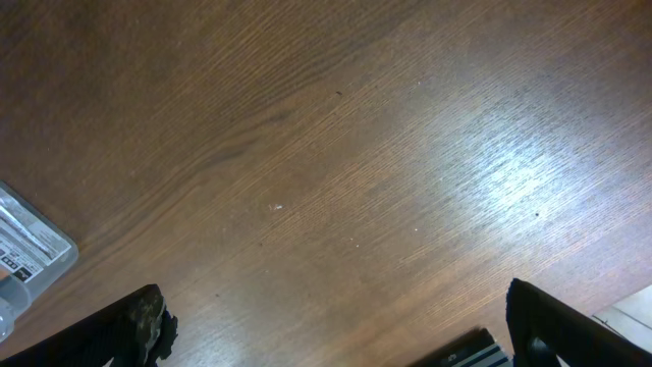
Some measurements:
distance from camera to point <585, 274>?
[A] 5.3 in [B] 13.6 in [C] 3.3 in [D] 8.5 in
[B] 13.6 in

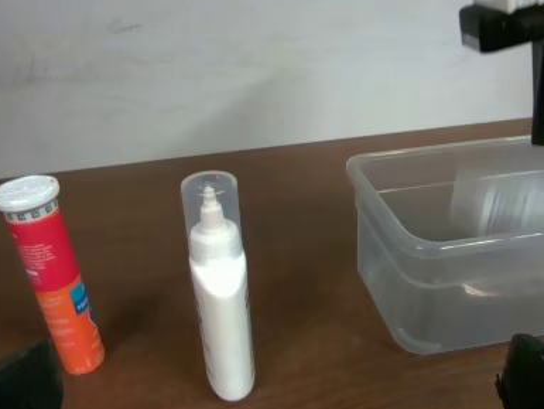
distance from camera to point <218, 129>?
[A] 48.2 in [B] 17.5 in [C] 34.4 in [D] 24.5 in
[D] 24.5 in

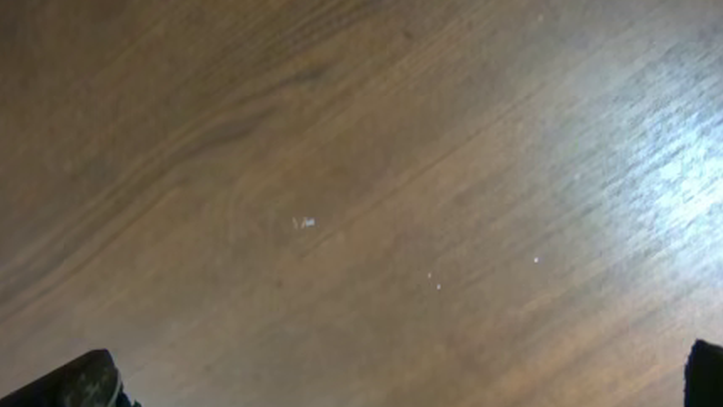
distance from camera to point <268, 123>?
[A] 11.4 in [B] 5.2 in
[A] 11.4 in

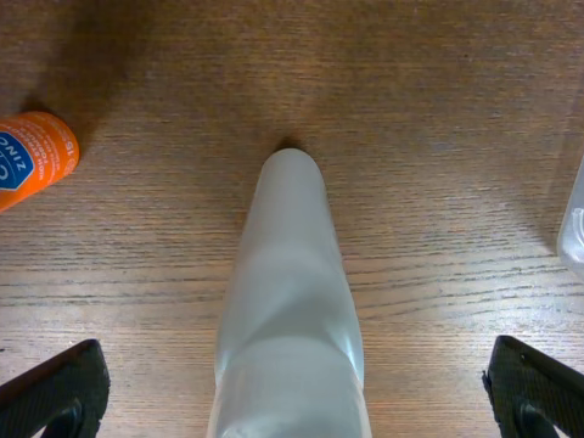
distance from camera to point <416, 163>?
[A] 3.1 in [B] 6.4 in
[B] 6.4 in

